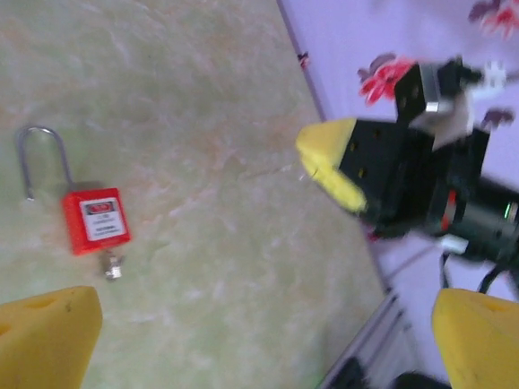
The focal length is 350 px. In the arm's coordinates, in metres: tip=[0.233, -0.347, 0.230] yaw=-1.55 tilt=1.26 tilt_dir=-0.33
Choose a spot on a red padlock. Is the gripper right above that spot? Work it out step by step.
Red padlock: pixel (95, 220)
Going straight down, the gripper lands at: (15, 349)
Error right in the image ≈ 0.016 m
Error up in the image ≈ 0.087 m
Image right, in the arm's axes = (cos(yaw), sin(yaw)) = (cos(-1.55), sin(-1.55)) = (0.021, -1.000)
Image up, in the arm's axes = (-sin(yaw), cos(yaw)) = (1.000, 0.021)
Move = error right * image right + error up * image up = 0.016 * (0.021, -1.000) + 0.087 * (1.000, 0.021) = (0.087, -0.014) m
Target = tip + move = (0.233, -0.347) + (0.087, -0.014) = (0.320, -0.361) m
Distance to move = sqrt(0.087^2 + (-0.014)^2) = 0.088 m
Lined up (within 0.02 m)? 0.088 >= 0.02, so no
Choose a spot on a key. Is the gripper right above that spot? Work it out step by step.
Key: pixel (112, 268)
Going straight down, the gripper lands at: (15, 349)
Error right in the image ≈ 0.046 m
Error up in the image ≈ 0.063 m
Image right, in the arm's axes = (cos(yaw), sin(yaw)) = (cos(-1.55), sin(-1.55)) = (0.021, -1.000)
Image up, in the arm's axes = (-sin(yaw), cos(yaw)) = (1.000, 0.021)
Move = error right * image right + error up * image up = 0.046 * (0.021, -1.000) + 0.063 * (1.000, 0.021) = (0.064, -0.045) m
Target = tip + move = (0.233, -0.347) + (0.064, -0.045) = (0.297, -0.392) m
Distance to move = sqrt(0.064^2 + (-0.045)^2) = 0.078 m
Lined up (within 0.02 m)? 0.078 >= 0.02, so no
